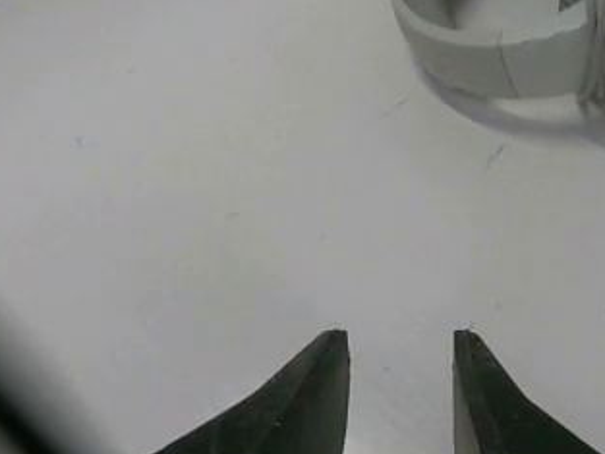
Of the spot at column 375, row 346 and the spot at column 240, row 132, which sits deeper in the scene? the spot at column 240, row 132
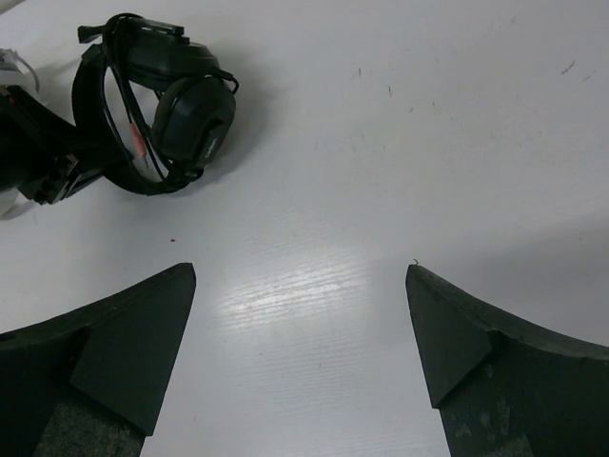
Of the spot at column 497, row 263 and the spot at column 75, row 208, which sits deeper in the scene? the spot at column 75, row 208
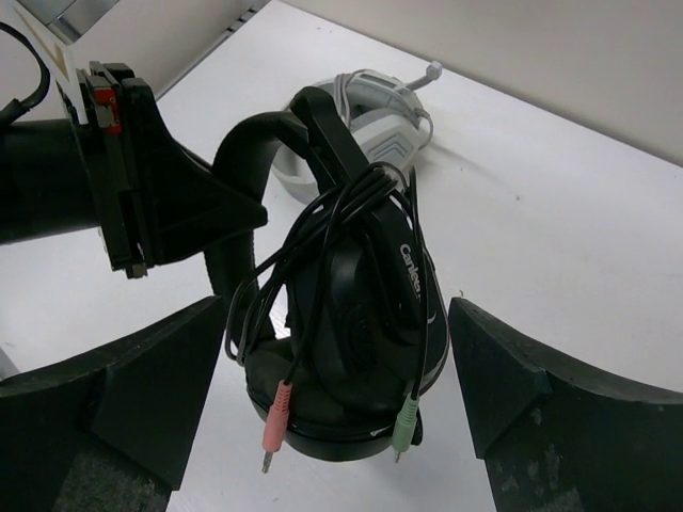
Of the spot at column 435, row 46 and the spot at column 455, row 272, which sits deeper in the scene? the spot at column 435, row 46
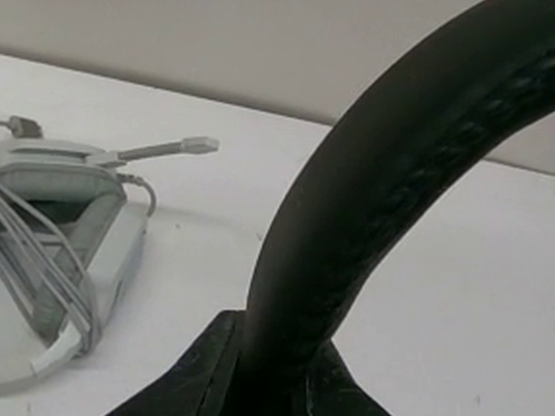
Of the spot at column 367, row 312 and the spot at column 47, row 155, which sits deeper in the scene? the spot at column 367, row 312
